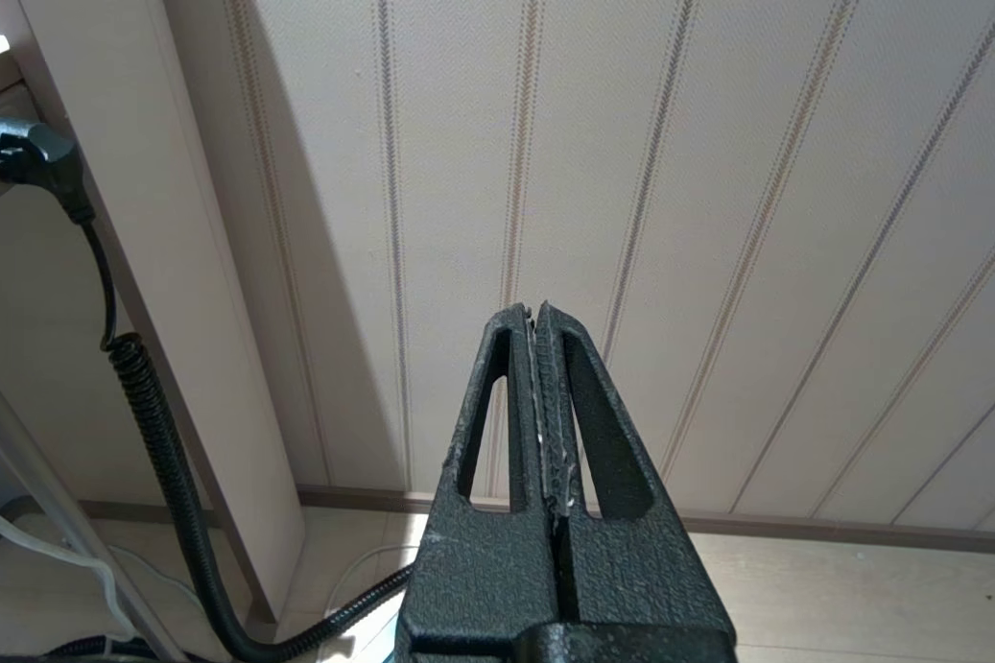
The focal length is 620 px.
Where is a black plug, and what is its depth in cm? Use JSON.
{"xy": [34, 156], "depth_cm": 33.8}
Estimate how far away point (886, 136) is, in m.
0.498
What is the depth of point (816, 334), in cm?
63.4
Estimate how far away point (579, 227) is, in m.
0.588
